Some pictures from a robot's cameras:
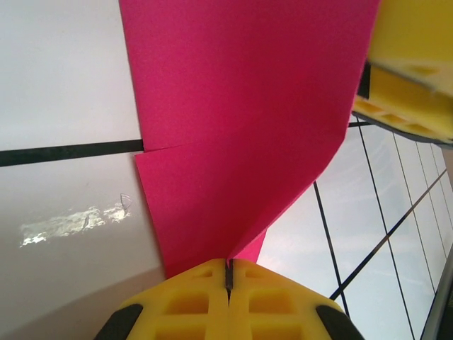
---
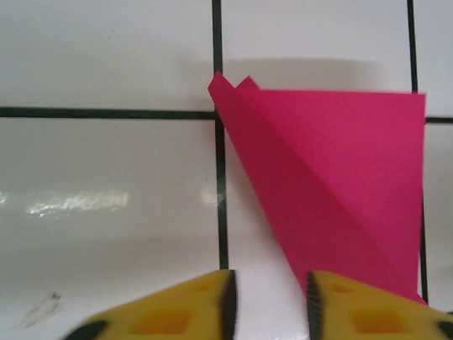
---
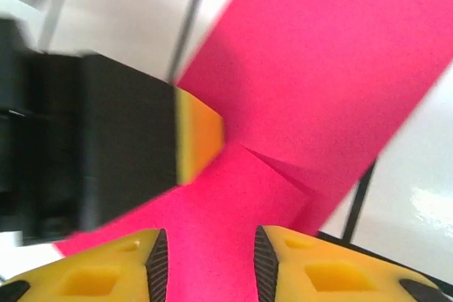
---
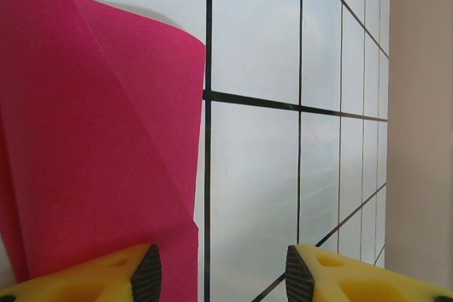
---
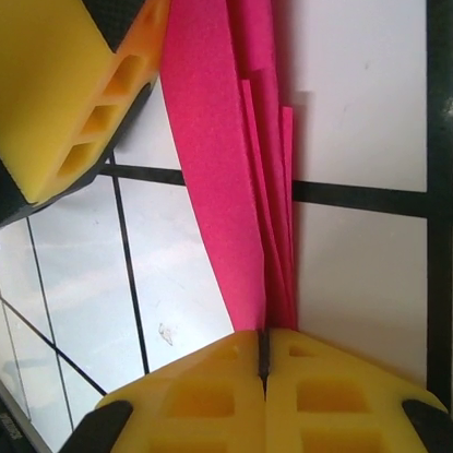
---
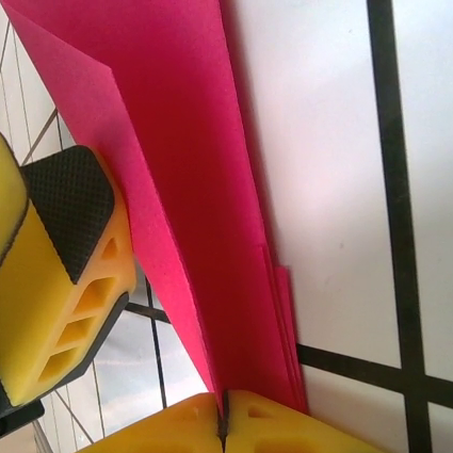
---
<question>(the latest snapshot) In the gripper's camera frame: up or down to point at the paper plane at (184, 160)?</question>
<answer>Up.</answer>
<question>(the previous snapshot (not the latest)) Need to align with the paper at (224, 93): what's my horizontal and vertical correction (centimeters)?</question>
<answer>0.8 cm left, 5.3 cm up.</answer>
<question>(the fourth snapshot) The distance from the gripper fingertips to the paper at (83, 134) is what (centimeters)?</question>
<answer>5.0 cm.</answer>
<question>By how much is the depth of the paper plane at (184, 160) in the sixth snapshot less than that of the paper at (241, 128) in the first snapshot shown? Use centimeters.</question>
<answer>3.8 cm.</answer>
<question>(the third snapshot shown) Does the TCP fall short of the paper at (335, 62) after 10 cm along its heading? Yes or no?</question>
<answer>No.</answer>
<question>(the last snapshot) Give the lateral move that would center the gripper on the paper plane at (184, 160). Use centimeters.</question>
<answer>0.8 cm left.</answer>
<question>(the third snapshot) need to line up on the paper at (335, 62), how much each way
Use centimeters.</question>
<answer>5.3 cm right, 2.9 cm up.</answer>
